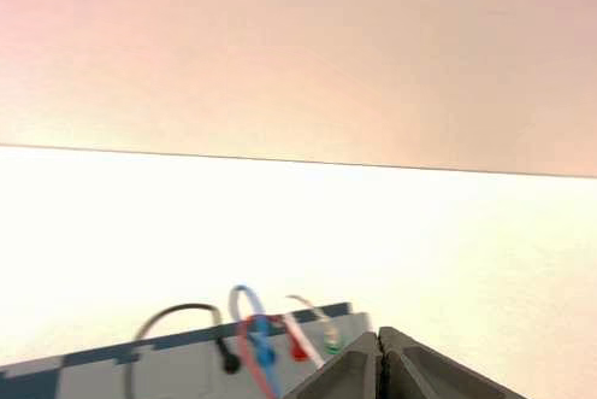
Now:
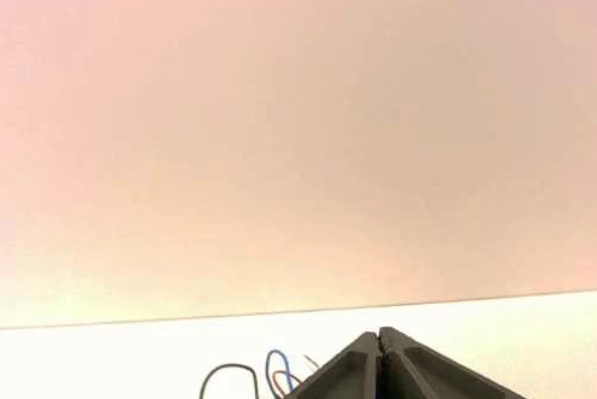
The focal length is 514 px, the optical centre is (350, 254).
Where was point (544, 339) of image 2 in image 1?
[593, 245]
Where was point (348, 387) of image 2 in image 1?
on the gripper
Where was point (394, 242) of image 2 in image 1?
[423, 90]
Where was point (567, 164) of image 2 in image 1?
out of view
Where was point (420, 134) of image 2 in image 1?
out of view
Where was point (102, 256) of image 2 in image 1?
[18, 58]
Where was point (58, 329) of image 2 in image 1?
out of view
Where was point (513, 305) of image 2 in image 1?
[559, 190]
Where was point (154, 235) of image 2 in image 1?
[88, 38]
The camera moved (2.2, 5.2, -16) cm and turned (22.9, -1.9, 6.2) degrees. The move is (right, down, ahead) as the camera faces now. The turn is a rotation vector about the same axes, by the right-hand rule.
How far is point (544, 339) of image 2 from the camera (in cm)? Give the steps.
In image 1: (593, 245)
Lens distortion: small
With the camera's turn undone = (593, 245) rotated by (-22.9, 1.9, -6.2) degrees = (641, 431)
Parallax in x = 641 - 544 = 97 px
Pixels from centre = 641 - 350 = 291 px
Depth = (focal length · move right - pixels from centre · move ahead) / parallax = (514 · 2.2 - 291 · (-16)) / 97 = (1130.8 - (-4656)) / 97 = 5786.8 / 97 = 59.7 cm
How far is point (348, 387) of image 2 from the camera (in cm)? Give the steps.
In image 1: it moves with the camera, so can't triangulate
Estimated depth ≈ 9.7 cm
